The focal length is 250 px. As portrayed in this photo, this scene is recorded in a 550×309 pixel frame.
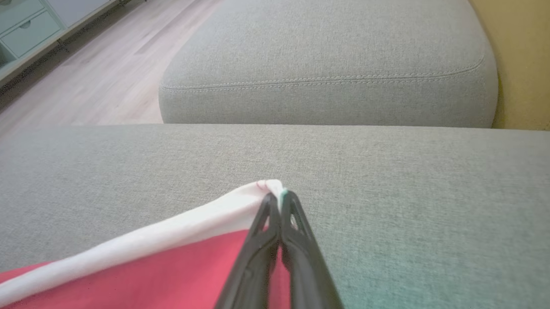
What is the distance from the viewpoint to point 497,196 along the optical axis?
0.15m

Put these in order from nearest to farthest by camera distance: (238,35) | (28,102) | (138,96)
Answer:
(238,35)
(138,96)
(28,102)

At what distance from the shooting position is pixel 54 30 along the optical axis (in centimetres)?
187.1

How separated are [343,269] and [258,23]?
0.45 meters

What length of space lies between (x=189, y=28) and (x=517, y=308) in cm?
200.3

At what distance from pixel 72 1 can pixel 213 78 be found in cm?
237.9

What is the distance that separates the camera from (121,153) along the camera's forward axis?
0.27 meters

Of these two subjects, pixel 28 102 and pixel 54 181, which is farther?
pixel 28 102

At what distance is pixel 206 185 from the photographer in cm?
20.7

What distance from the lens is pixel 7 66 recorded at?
1.62 m

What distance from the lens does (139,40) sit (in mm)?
1811

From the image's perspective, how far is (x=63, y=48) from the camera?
2191 millimetres

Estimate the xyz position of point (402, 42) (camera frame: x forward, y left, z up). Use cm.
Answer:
(34.5, -17.4, 15.2)

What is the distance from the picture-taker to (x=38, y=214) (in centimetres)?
22.9

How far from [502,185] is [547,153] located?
5.8cm

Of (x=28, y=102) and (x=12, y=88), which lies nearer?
(x=28, y=102)

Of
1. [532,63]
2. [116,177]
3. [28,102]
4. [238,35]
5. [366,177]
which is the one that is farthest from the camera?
[28,102]

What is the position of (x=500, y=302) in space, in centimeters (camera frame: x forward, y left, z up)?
(10.6, -10.9, -7.1)

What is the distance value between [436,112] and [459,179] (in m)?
0.20

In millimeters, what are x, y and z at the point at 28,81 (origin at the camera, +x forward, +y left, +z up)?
(1851, 1849, 551)

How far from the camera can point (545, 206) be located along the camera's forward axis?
0.14 metres

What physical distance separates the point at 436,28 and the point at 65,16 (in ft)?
8.36

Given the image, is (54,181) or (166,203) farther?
(54,181)
